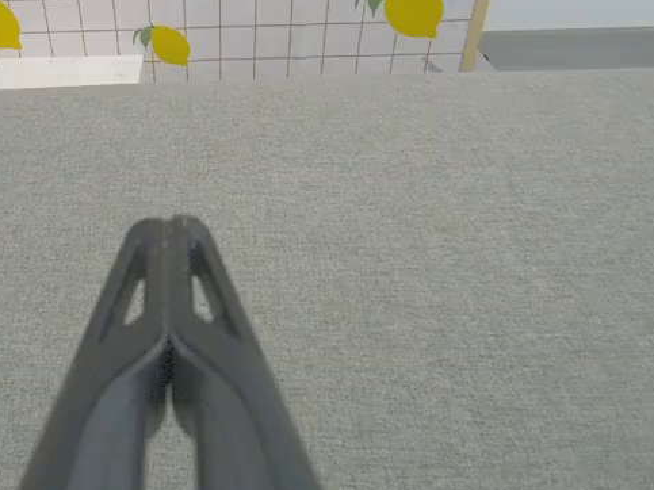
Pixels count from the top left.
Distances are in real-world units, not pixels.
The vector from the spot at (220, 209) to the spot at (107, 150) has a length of 8.4 centimetres.
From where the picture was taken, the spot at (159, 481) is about 21.5 centimetres away.
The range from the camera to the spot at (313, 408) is 24.5 centimetres.
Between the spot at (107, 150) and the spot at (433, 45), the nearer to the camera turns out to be the spot at (107, 150).
